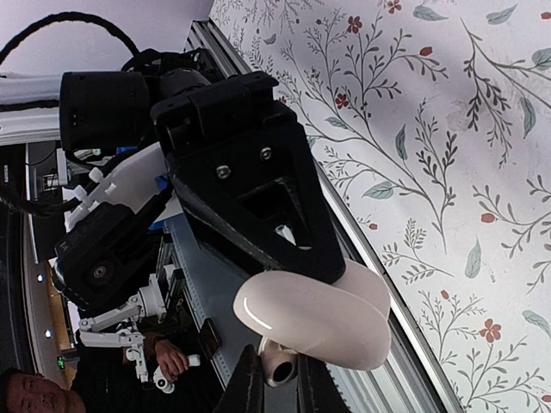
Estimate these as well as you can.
**What's the range from the camera to the surface at x=146, y=212?**
142 mm

**Give the depth of the surface at x=498, y=300 relative to the camera.**
162 mm

**Tell me how far into the scene the surface at x=370, y=93 sits, measured from the camera.**
236 mm

**please estimate depth for the surface at x=48, y=365**
2691 mm

**What's the z-distance of the surface at x=505, y=221 from the camera?**
157 mm

**Pick the nearer of the surface at x=385, y=193 and the surface at x=436, y=270.**
the surface at x=436, y=270

**From the surface at x=385, y=193, how far is the surface at x=370, y=93?**
88 mm

